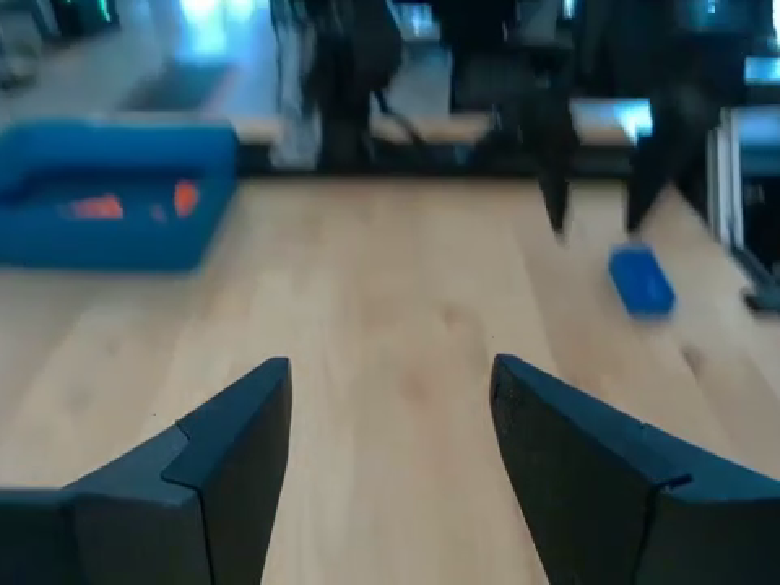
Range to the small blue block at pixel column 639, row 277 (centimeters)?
approximately 41.8cm
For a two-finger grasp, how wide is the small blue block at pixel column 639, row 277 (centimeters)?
approximately 3.7cm
